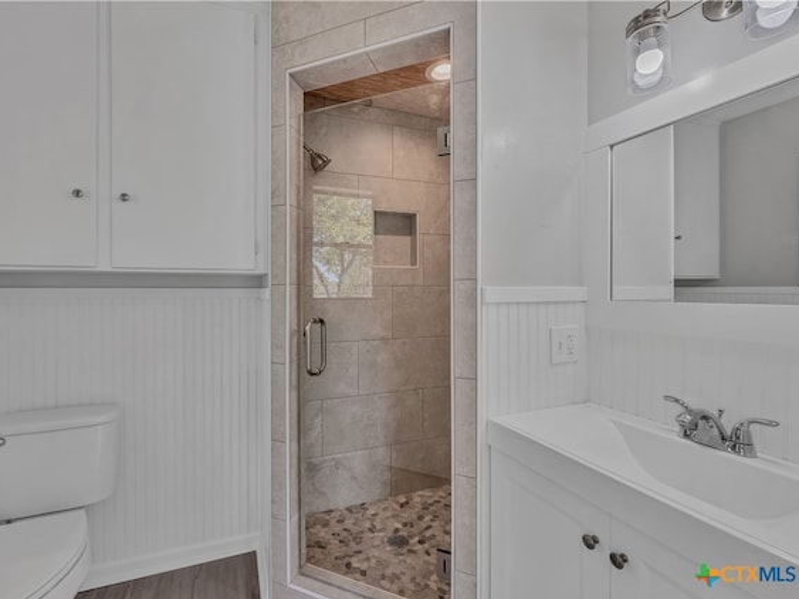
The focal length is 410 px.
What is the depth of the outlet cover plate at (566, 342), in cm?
143.7
